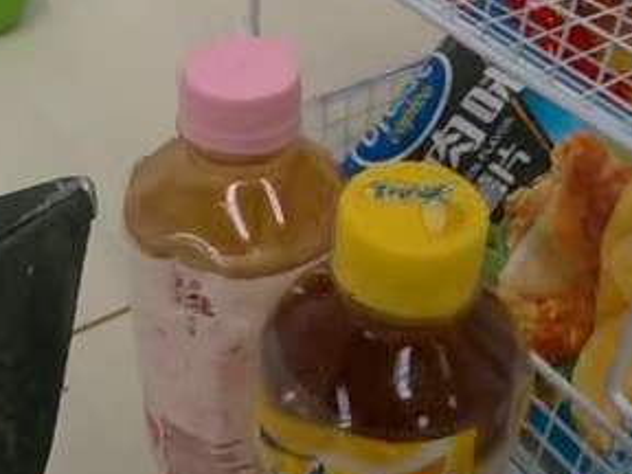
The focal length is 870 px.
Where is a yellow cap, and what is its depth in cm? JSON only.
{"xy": [411, 220], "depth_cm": 16.6}
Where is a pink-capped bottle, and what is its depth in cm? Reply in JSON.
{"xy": [231, 207], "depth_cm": 21.1}
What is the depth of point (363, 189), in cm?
17.3
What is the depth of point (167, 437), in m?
0.255
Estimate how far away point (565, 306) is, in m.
0.265
